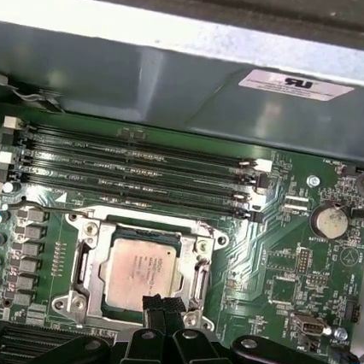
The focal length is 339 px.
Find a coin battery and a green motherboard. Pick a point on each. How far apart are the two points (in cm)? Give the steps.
Coin battery: at (331, 220), depth ≈ 21.2 cm
Green motherboard: at (271, 262), depth ≈ 21.8 cm
Difference in the image plane ≈ 4.5 cm
Depth difference = 21.8 - 21.2 = 0.6 cm
Distance = √(difference in the image plane² + depth difference²) = √(4.5² + 0.6²) = 4.5 cm
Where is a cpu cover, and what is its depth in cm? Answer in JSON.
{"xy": [93, 265], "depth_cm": 20.6}
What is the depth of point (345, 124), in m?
0.138
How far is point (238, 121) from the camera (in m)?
0.170
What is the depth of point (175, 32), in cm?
6.3
